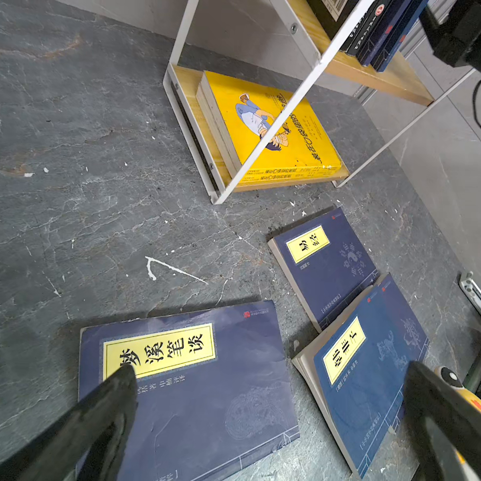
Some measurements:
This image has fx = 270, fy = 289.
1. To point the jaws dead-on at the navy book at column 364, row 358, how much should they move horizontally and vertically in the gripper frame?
To center the navy book at column 364, row 358 on the tool axis, the gripper moves 124 millimetres right and 211 millimetres down.
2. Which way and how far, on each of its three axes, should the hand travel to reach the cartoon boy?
To get to the cartoon boy: 15 millimetres left, 46 millimetres up and 341 millimetres forward.
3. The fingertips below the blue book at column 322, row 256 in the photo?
Yes.
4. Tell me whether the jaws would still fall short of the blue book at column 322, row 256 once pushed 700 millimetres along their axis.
no
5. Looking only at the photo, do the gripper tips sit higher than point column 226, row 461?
Yes.
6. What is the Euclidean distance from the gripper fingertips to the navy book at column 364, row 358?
About 303 millimetres straight-line.
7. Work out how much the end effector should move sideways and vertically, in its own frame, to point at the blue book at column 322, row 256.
In the gripper's own frame, pointing the fingers straight at the blue book at column 322, row 256 calls for a shift of 81 millimetres right and 132 millimetres down.
